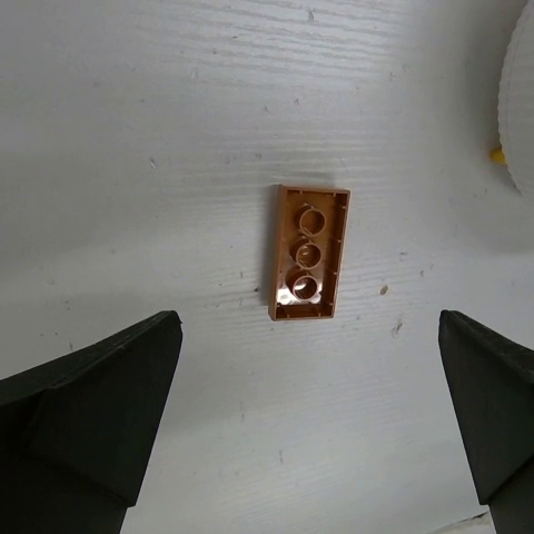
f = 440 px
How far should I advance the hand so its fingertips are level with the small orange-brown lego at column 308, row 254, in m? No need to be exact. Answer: Estimated 0.06 m.
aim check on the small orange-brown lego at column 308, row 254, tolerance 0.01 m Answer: No
